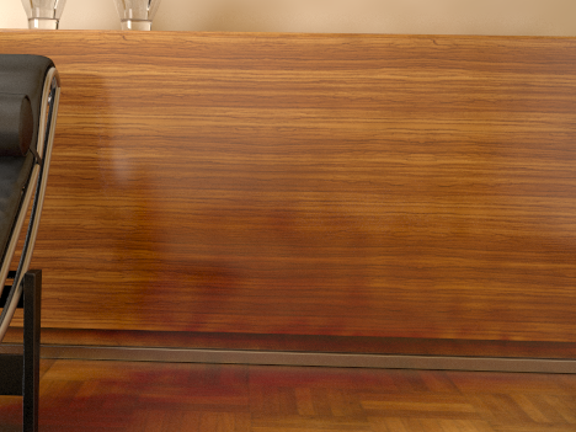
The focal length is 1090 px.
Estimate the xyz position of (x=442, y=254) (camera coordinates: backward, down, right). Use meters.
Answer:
(-2.97, 0.10, 0.41)

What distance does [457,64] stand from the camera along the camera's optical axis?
2932mm

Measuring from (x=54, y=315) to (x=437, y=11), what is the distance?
147cm

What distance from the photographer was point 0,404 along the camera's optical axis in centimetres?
247

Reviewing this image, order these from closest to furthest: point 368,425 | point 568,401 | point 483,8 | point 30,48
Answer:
point 368,425
point 568,401
point 30,48
point 483,8

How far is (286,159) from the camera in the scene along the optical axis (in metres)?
2.94

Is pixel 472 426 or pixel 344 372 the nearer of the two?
pixel 472 426

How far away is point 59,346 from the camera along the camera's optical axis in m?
2.96

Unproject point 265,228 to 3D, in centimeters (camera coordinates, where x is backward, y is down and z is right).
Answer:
(-295, 3, -6)

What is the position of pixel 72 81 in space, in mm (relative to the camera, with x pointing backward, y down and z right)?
(-2896, -363, -585)

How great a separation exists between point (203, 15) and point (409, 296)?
1.07 meters

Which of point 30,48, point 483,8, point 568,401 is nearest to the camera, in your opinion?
point 568,401

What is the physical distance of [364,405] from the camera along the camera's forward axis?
260cm

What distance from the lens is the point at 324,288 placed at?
2967 millimetres

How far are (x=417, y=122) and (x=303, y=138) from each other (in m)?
0.31

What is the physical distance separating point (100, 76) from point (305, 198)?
0.65m

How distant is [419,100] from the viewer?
2936 mm

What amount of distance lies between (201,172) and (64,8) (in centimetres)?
80

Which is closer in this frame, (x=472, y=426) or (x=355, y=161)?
(x=472, y=426)

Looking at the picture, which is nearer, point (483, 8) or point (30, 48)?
point (30, 48)

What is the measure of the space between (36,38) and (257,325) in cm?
98

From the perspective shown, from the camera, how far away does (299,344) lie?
3.00 meters

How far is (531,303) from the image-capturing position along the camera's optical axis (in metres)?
2.99
